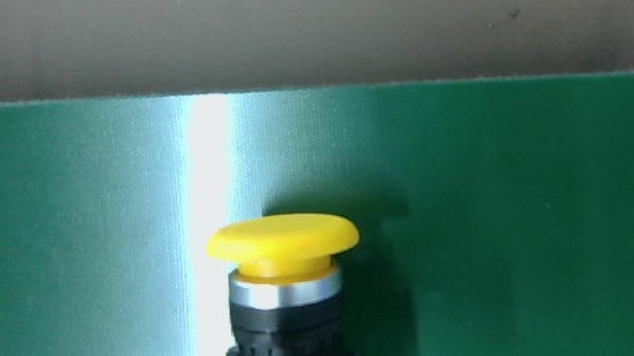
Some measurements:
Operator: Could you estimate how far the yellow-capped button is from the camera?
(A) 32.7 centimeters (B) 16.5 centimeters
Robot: (B) 16.5 centimeters
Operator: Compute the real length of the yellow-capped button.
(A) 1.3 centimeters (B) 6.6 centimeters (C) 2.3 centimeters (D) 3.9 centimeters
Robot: (D) 3.9 centimeters
